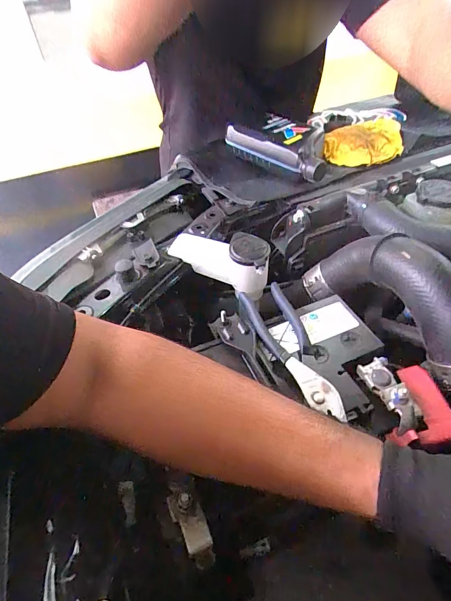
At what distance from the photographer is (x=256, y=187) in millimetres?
639

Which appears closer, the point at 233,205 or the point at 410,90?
the point at 233,205

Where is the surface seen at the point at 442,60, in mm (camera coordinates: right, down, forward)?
(454, -502, 746)

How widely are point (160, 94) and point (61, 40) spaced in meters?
0.430

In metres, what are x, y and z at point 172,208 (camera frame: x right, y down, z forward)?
(-0.088, -0.153, 0.590)

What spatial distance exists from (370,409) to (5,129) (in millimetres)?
1723

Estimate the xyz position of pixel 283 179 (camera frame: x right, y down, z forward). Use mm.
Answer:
(101, -211, 618)

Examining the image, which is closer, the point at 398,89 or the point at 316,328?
the point at 316,328

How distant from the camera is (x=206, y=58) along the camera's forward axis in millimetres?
489

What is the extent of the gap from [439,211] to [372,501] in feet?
1.504

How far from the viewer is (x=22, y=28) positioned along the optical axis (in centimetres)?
96.3

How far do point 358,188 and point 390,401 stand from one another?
35.2 cm

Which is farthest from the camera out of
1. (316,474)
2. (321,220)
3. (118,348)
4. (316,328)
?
(321,220)

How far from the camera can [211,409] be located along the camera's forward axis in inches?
9.84

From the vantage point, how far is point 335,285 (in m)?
0.503

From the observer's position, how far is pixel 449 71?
0.782 m

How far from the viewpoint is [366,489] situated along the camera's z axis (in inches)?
9.01

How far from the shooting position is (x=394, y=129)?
693mm

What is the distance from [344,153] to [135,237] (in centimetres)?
40.6

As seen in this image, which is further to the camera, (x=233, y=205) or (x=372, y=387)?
(x=233, y=205)

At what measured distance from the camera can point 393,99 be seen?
2.886 feet

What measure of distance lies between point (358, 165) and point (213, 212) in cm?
28.2

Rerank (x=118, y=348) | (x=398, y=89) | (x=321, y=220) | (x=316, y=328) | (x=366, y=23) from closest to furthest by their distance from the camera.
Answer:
(x=118, y=348) → (x=316, y=328) → (x=321, y=220) → (x=366, y=23) → (x=398, y=89)
